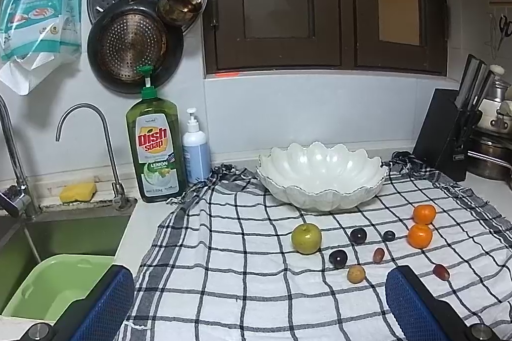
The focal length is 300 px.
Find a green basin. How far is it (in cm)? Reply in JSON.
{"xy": [56, 285], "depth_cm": 61.9}
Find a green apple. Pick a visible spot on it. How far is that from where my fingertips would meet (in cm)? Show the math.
Where the fingertips would meet: at (259, 260), depth ≈ 13.1 cm
Green apple: at (306, 238), depth ≈ 45.3 cm
Forward = object depth − fingertip depth = 45.3 − 13.1 = 32.2 cm
Right of the fingertips ≈ 7.2 cm
Down from the fingertips ≈ 5.3 cm
Distance = √(forward² + right² + down²) = √(32.2² + 7.2² + 5.3²) = 33.4 cm
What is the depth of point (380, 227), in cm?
52.4
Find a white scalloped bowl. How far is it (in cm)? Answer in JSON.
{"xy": [320, 177], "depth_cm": 71.7}
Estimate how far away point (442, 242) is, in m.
0.46
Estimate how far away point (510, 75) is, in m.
0.61
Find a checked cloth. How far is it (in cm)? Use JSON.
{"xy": [263, 319], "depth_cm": 35.0}
